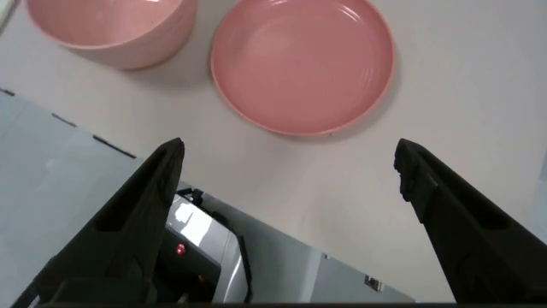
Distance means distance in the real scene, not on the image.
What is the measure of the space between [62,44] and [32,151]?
1.25m

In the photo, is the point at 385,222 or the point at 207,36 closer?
the point at 385,222

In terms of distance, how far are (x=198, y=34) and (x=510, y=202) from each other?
33.0 centimetres

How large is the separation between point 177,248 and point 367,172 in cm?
66.6

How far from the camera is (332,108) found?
261 mm

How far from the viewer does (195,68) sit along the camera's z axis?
11.19 inches

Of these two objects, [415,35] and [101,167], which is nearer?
[415,35]

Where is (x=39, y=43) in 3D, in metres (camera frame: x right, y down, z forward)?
(-0.258, -0.128, 0.312)

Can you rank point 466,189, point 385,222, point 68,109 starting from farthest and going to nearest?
point 68,109 > point 385,222 > point 466,189

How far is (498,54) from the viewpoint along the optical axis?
0.26 metres

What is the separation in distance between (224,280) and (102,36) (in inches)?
24.67

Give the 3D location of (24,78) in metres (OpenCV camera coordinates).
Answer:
(-0.265, -0.085, 0.301)

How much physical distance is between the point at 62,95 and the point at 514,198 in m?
0.44

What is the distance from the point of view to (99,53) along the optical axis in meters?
0.22

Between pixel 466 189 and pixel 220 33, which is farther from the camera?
pixel 220 33

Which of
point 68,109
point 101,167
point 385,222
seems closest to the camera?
point 385,222

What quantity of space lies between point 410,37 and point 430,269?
0.712 ft

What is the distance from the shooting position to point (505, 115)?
0.25 metres

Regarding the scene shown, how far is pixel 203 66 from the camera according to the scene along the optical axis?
284mm

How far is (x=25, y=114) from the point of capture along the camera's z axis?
1.19 m

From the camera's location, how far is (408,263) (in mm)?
221

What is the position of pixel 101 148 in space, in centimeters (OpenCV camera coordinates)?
(-68.0, -3.1, 112.5)

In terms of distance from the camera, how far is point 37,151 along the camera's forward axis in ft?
3.80
